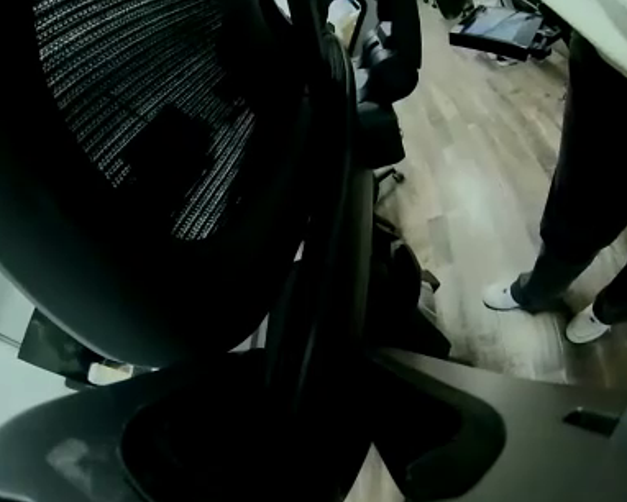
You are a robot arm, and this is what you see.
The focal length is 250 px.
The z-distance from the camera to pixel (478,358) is 79.2 cm.
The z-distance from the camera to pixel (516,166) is 94.1 cm.
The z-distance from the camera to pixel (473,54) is 134.2 cm.
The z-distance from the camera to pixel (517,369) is 68.3 cm.
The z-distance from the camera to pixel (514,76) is 106.8 cm.
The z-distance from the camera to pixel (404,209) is 128.5 cm.
